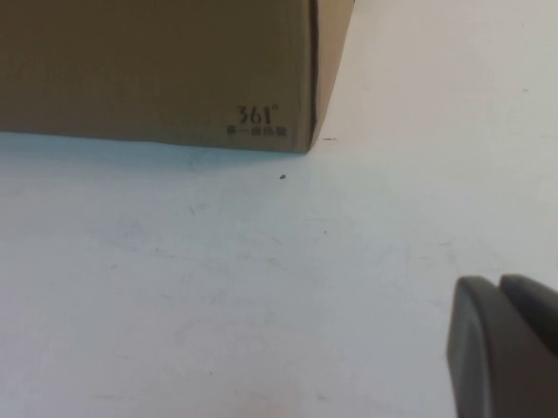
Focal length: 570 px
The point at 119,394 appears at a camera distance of 23 centimetres.
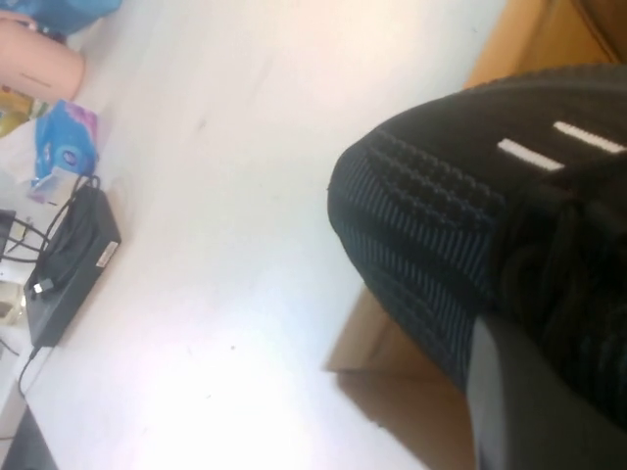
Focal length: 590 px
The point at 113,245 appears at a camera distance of 78 centimetres.
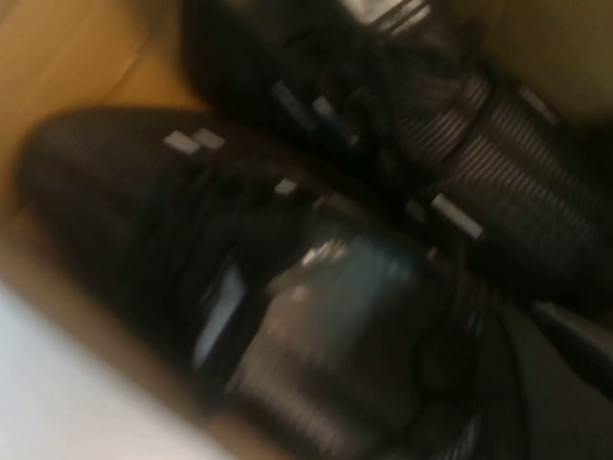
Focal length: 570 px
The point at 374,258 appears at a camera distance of 20 centimetres.
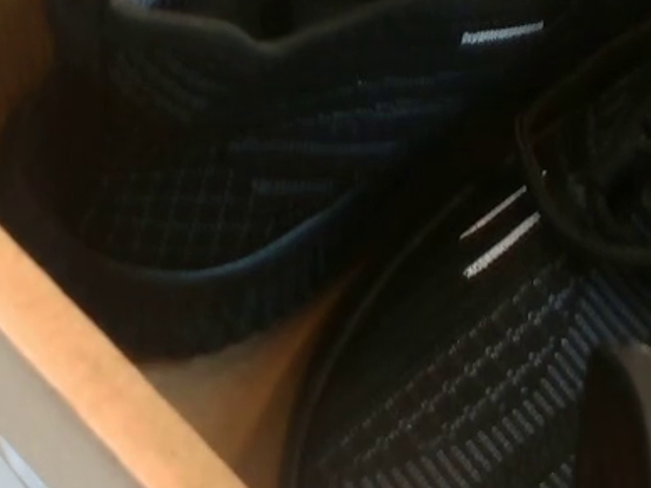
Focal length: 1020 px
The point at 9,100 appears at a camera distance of 26 centimetres.
